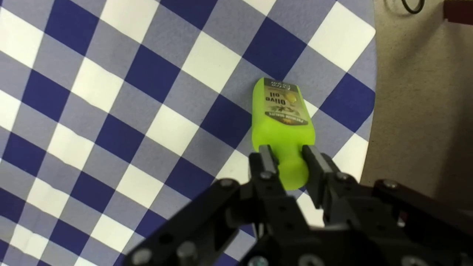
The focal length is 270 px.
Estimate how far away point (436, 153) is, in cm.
102.4
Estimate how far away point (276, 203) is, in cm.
10.1
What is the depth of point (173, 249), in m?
0.084
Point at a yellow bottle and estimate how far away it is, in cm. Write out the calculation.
Pixel: (281, 123)
Opposite edges: (252, 134), (315, 134)
Span in pixels = 315 - 252 = 63 px
True span ≈ 4.1 cm
Depth = focal length * true span / span in pixels = 270 * 4.1 / 63 = 17.6 cm
